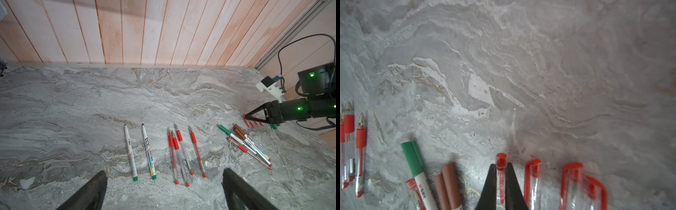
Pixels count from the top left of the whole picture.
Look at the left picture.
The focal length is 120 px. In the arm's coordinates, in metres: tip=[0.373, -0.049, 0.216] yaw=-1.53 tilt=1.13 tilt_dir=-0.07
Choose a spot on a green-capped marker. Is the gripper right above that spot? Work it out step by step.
Green-capped marker: at (224, 128)
Where the gripper would land: (142, 194)
Gap right in the picture ~ 0.256 m
Gap up in the picture ~ 0.169 m
Picture right, in the arm's axes = (cos(yaw), sin(yaw)) = (cos(-1.53), sin(-1.53)) = (0.041, -0.999)
Picture up, in the arm's axes = (-sin(yaw), cos(yaw)) = (0.999, 0.041)
Move = gap right * picture right + gap up * picture up = 0.256 * (0.041, -0.999) + 0.169 * (0.999, 0.041) = (0.179, -0.249) m
Target = tip + move = (0.373, -0.049) + (0.179, -0.249) = (0.552, -0.298) m
Distance to move = sqrt(0.179**2 + (-0.249)**2) = 0.307 m
Lined up (within 0.02 m)? 0.307 >= 0.02, so no
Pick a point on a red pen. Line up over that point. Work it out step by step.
Red pen: at (246, 151)
Where the gripper would land: (142, 194)
Gap right in the picture ~ 0.317 m
Gap up in the picture ~ 0.104 m
Picture right, in the arm's axes = (cos(yaw), sin(yaw)) = (cos(-1.53), sin(-1.53)) = (0.041, -0.999)
Picture up, in the arm's axes = (-sin(yaw), cos(yaw)) = (0.999, 0.041)
Move = gap right * picture right + gap up * picture up = 0.317 * (0.041, -0.999) + 0.104 * (0.999, 0.041) = (0.117, -0.312) m
Target = tip + move = (0.373, -0.049) + (0.117, -0.312) = (0.490, -0.361) m
Distance to move = sqrt(0.117**2 + (-0.312)**2) = 0.333 m
Lined up to begin with (within 0.02 m)? 0.333 >= 0.02, so no
